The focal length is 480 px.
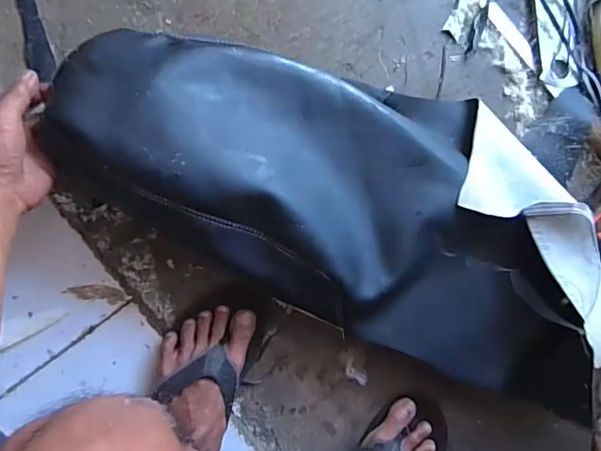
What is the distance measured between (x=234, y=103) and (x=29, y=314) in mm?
358

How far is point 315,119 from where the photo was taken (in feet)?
1.890

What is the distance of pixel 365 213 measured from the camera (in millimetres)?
580

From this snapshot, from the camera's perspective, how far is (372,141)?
1.929 ft

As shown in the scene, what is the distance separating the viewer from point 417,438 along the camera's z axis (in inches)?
24.82

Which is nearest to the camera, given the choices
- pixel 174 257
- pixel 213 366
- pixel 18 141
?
pixel 18 141

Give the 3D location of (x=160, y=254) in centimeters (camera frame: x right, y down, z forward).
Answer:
(-17.8, 3.6, 64.7)

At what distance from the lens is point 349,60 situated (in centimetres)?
66.4

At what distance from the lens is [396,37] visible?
2.192 feet

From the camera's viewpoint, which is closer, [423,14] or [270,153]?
[270,153]

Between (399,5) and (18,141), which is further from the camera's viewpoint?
(399,5)

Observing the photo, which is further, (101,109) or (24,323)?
(24,323)

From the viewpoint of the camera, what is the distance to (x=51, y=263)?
2.061 feet

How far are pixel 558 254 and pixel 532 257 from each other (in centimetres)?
3.1

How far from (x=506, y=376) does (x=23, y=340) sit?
59.3cm

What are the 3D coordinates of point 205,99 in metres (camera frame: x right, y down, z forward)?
(-0.102, -0.139, 0.535)

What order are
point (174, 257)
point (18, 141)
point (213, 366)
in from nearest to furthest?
point (18, 141) → point (213, 366) → point (174, 257)

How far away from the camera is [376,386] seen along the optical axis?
2.161ft

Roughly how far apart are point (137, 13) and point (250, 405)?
0.542 m

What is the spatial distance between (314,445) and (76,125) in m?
0.490

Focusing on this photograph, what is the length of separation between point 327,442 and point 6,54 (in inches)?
25.88

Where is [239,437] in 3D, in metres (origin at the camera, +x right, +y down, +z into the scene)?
(-0.075, 0.275, 0.641)

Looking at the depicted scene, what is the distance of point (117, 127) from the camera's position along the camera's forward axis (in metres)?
0.511
